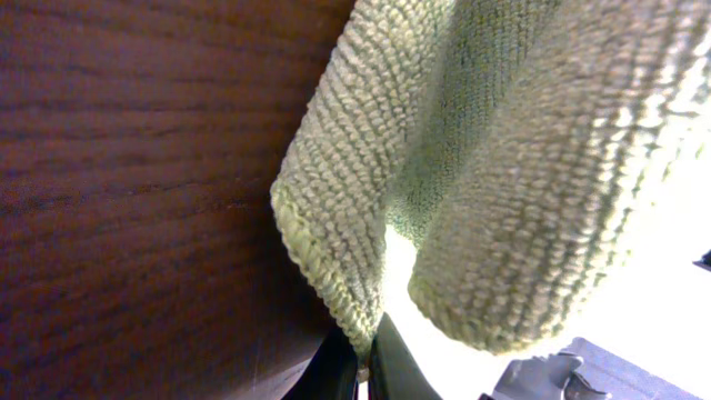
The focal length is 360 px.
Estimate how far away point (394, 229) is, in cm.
8.9
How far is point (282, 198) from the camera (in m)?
0.06
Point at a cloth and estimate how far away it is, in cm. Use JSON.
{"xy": [507, 115], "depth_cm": 5.8}
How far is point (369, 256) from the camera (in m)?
0.07
